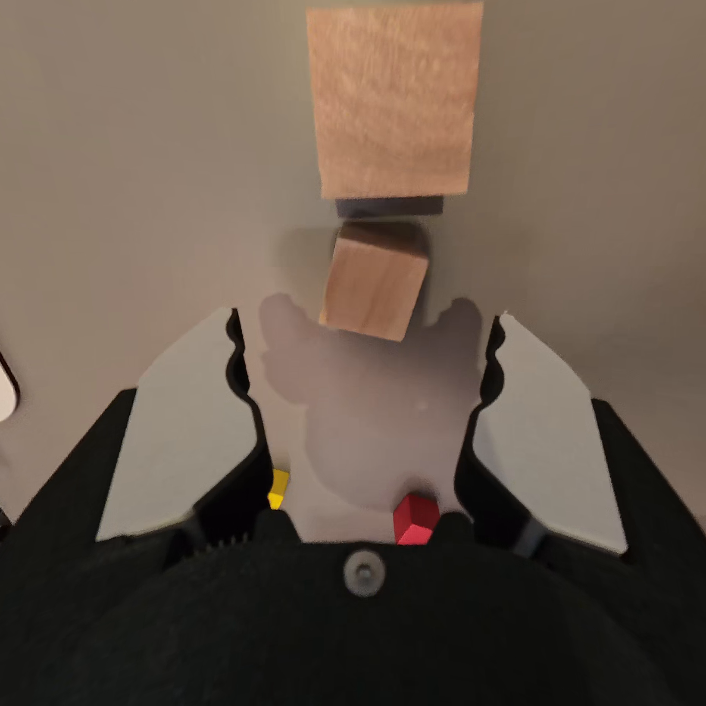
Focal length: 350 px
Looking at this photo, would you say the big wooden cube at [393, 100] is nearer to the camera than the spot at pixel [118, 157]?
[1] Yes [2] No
[1] Yes
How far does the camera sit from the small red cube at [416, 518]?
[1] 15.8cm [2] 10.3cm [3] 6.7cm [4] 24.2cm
[4] 24.2cm
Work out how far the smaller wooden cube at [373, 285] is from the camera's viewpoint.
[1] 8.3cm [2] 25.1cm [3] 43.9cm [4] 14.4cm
[4] 14.4cm
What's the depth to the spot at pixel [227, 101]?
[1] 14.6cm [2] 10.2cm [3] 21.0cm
[1] 14.6cm
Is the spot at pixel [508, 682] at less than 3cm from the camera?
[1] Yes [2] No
[2] No
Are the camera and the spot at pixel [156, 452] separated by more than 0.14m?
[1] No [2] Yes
[1] No
